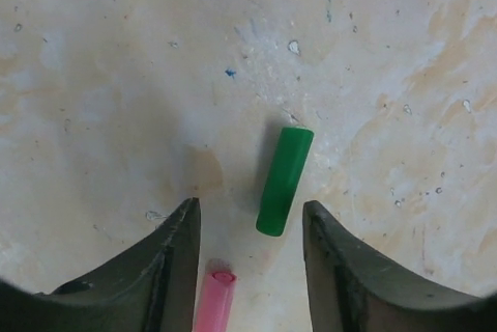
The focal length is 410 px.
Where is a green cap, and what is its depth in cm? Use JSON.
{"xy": [293, 145], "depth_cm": 14.7}
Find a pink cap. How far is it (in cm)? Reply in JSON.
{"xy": [217, 288], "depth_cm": 15.9}
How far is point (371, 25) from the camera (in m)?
0.16
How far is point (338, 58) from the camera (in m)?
0.16
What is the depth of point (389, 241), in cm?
18.2
